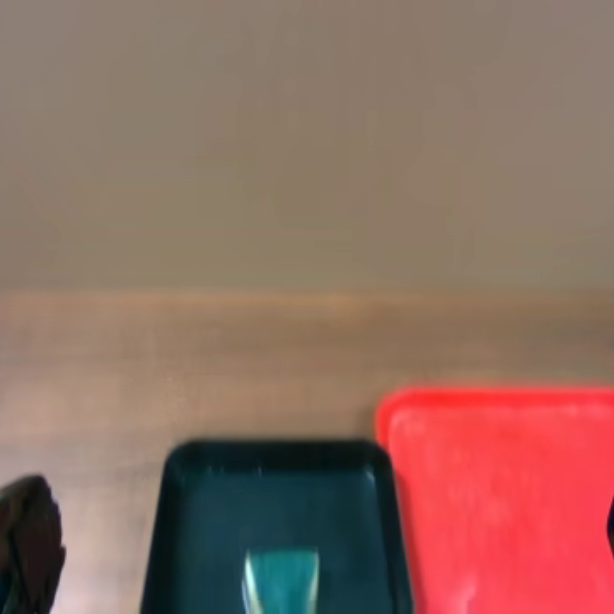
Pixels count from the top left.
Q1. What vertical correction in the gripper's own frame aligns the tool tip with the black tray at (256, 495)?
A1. down 27.5 cm

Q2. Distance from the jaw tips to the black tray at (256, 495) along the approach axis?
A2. 27.8 cm

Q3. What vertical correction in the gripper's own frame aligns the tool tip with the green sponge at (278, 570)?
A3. down 27.1 cm

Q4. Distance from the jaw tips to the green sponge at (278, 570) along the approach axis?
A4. 20.1 cm

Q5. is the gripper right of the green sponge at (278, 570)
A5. yes

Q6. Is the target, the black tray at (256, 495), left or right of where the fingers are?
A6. left

